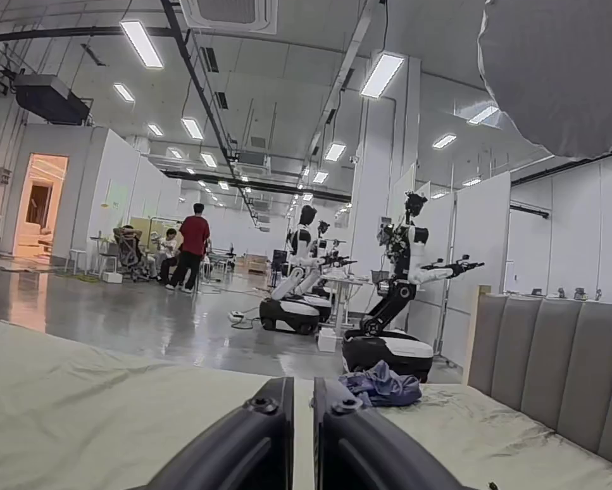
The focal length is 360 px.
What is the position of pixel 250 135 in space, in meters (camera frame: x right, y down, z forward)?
(-1.545, -3.026, 9.620)

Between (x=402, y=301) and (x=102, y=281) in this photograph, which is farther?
(x=102, y=281)

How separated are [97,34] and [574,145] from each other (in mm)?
5858

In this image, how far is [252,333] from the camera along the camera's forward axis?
4069 millimetres

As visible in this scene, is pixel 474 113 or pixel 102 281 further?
pixel 474 113

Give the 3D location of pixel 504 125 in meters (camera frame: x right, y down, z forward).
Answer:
(5.233, -3.124, 8.240)

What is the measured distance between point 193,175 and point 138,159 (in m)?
1.399

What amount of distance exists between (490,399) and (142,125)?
30.570 feet

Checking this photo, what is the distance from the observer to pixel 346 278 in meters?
4.313

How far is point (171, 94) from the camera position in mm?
7879

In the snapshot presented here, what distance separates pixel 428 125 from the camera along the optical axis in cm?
827.4

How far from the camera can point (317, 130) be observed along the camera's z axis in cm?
870.8

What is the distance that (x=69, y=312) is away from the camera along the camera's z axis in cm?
334.0

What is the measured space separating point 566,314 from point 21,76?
8.298m

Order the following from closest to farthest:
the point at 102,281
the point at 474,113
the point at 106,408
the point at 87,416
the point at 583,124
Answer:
the point at 87,416
the point at 106,408
the point at 583,124
the point at 102,281
the point at 474,113

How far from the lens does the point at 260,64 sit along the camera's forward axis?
741.6 cm

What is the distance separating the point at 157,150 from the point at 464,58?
7.525 metres

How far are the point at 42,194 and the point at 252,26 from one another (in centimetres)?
657.9

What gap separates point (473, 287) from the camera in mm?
3112

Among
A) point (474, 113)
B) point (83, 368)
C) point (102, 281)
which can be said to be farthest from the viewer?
point (474, 113)

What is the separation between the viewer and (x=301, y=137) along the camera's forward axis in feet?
31.429

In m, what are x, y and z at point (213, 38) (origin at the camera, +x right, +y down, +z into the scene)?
(-1.951, -4.358, 6.642)
